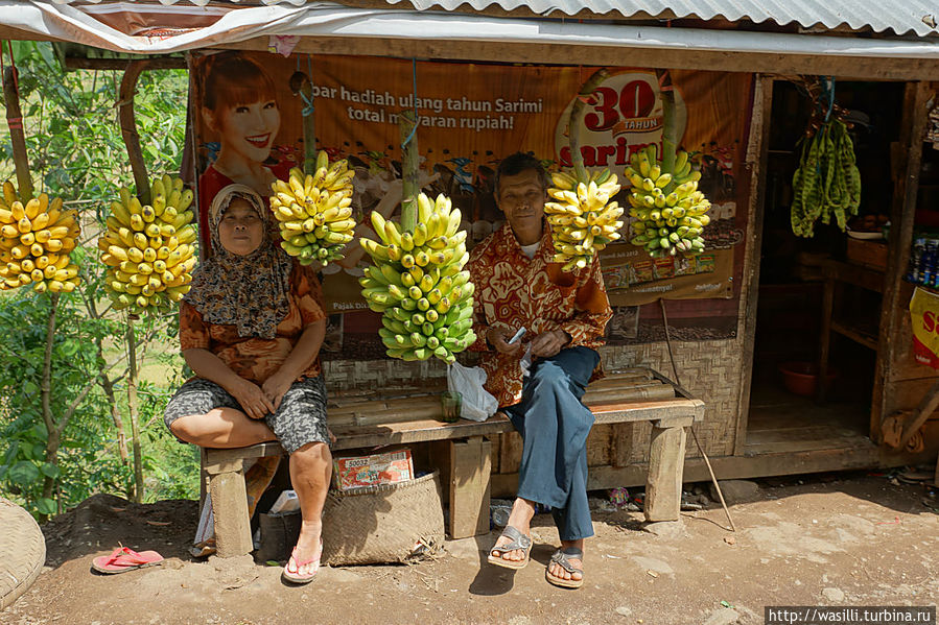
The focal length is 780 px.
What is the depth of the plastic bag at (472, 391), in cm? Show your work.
Edges: (457, 361), (481, 421)
True size ≈ 34.0 cm
Apparent size = √((481 − 457)² + (421 − 361)²) = 65 px
Depth = focal length × true size ÷ apparent size = 780 × 34.0 ÷ 65 = 408.0 cm
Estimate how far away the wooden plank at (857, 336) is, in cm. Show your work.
Edges: (832, 323), (878, 344)
True size ≈ 35.9 cm
Apparent size = √((878 − 832)² + (344 − 323)²) = 51 px
Depth = focal length × true size ÷ apparent size = 780 × 35.9 ÷ 51 = 549.1 cm
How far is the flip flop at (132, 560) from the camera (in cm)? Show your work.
Edges: (91, 568), (160, 554)
True size ≈ 34.2 cm
Apparent size = √((160 − 91)² + (568 − 554)²) = 70 px
Depth = focal length × true size ÷ apparent size = 780 × 34.2 ÷ 70 = 381.1 cm
